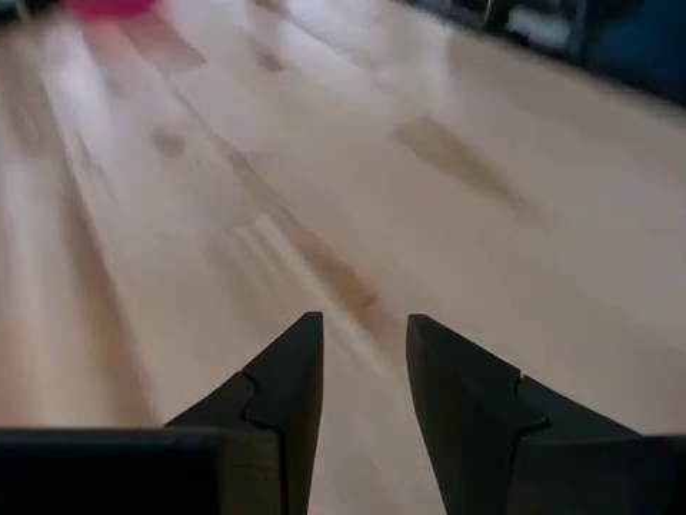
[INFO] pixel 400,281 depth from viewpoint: 22.4 cm
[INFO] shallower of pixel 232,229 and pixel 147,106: pixel 232,229
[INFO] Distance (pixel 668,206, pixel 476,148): 10.5 cm
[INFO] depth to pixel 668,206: 24.1 cm
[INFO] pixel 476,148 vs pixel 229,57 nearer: pixel 476,148
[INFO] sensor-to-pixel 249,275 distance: 23.5 cm
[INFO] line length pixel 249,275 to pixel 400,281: 7.6 cm
